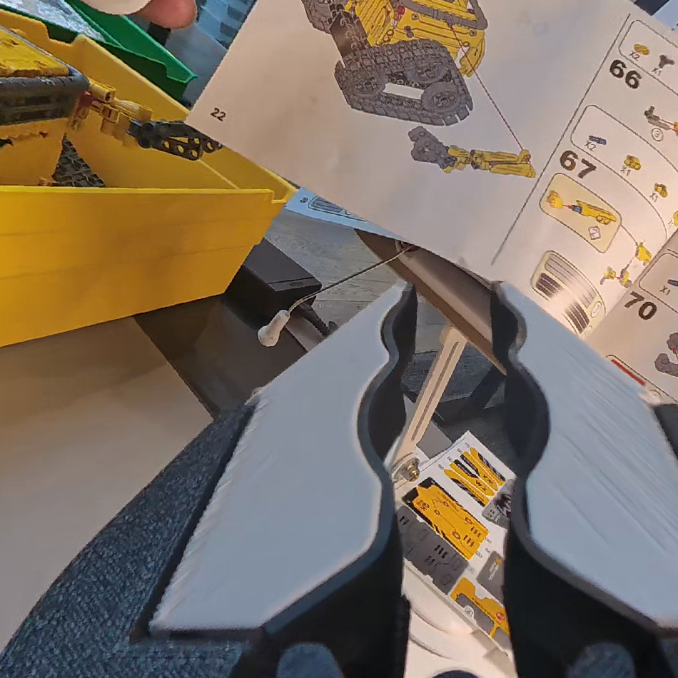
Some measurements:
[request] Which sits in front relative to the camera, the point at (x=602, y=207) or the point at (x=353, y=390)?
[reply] The point at (x=353, y=390)
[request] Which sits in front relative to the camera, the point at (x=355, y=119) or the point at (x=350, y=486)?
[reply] The point at (x=350, y=486)
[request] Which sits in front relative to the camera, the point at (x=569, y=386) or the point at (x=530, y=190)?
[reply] The point at (x=569, y=386)
